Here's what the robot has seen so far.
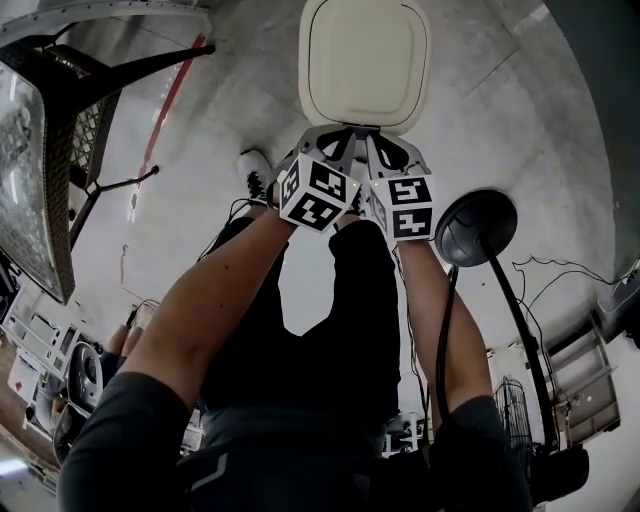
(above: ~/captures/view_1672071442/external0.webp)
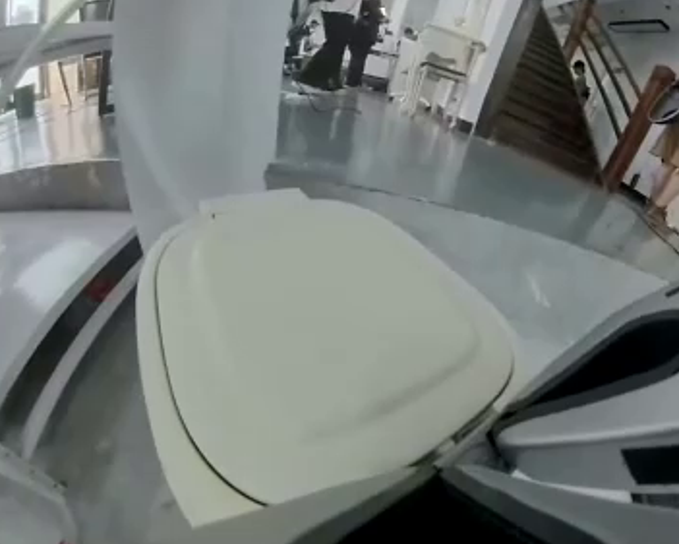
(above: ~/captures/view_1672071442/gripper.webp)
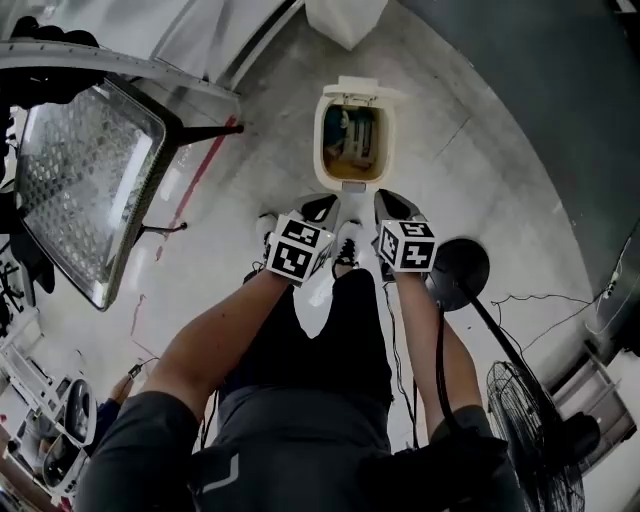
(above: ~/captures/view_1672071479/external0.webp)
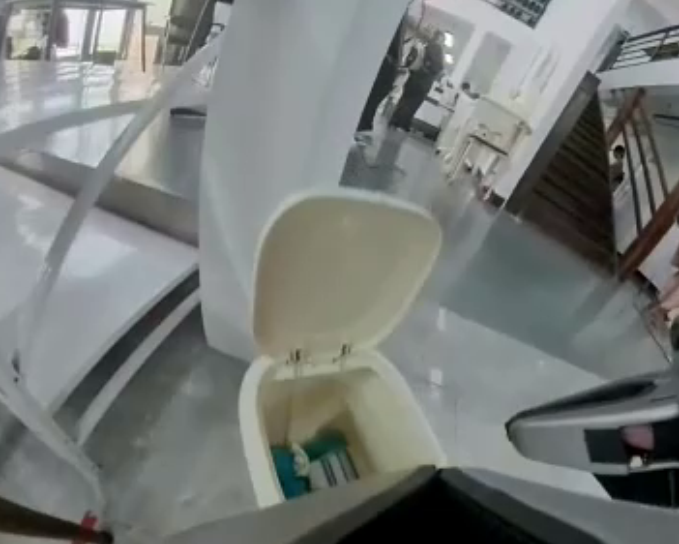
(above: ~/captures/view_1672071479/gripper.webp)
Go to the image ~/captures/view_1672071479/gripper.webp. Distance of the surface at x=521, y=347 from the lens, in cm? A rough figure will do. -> Around 72 cm.
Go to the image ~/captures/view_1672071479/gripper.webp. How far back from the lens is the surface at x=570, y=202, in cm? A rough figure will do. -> Roughly 231 cm.
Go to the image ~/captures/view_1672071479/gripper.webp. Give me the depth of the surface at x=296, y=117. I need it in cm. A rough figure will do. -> The surface at x=296, y=117 sits about 48 cm away.
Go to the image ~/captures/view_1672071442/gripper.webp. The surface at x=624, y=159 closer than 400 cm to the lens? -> Yes.
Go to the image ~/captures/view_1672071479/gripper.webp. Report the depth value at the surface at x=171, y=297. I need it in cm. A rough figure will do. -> It's about 81 cm away.
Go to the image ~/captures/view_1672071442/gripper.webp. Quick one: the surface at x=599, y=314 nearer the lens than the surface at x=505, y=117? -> Yes.
